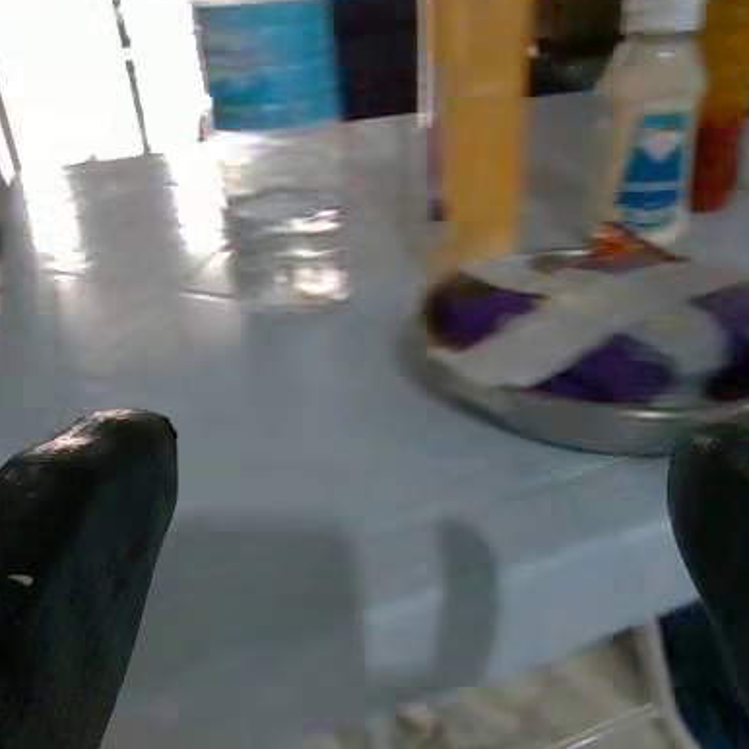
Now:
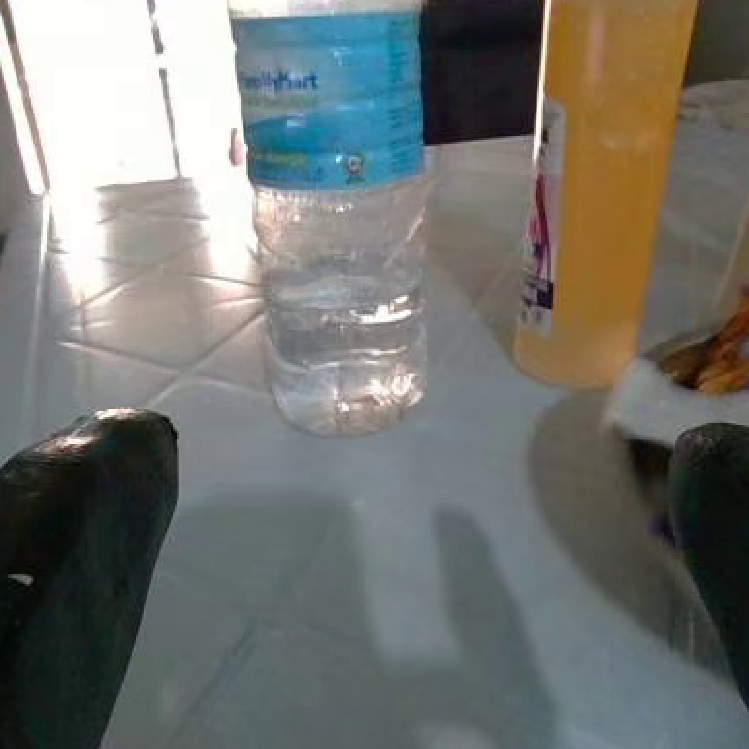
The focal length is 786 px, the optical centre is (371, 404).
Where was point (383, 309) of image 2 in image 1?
[316, 221]
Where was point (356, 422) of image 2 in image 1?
[301, 309]
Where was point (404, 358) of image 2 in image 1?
[335, 259]
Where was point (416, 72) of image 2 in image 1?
[329, 43]
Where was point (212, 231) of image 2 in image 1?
[182, 194]
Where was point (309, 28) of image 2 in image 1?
[251, 11]
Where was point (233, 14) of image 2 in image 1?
[196, 3]
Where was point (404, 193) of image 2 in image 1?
[326, 133]
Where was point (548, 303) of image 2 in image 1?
[439, 218]
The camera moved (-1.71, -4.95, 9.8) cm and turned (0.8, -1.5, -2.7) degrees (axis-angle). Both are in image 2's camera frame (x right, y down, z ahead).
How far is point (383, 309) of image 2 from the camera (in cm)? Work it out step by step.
In image 1: (316, 221)
Lens distortion: small
With the camera's turn undone = (316, 221) rotated by (-0.8, 1.5, 2.7) degrees = (345, 231)
Disparity in y = 231 - 309 = -78 px
Pixels from centre = 231 - 404 = -173 px
Depth = (focal length × move down - pixels from centre × move ahead) / disparity = (786 × (-4.95) - (-173) × 9.8) / (-78) = (-3890.7 - (-1695.4)) / (-78) = -2195.3 / (-78) = 28.1 cm
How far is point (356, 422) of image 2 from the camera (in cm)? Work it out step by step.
In image 1: (301, 309)
Lens distortion: small
With the camera's turn undone = (301, 309) rotated by (-0.8, 1.5, 2.7) degrees = (326, 318)
Disparity in y = 318 - 422 = -104 px
Pixels from centre = 318 - 404 = -86 px
Depth = (focal length × move down - pixels from centre × move ahead) / disparity = (786 × (-4.95) - (-86) × 9.8) / (-104) = (-3890.7 - (-842.8)) / (-104) = -3047.9 / (-104) = 29.3 cm
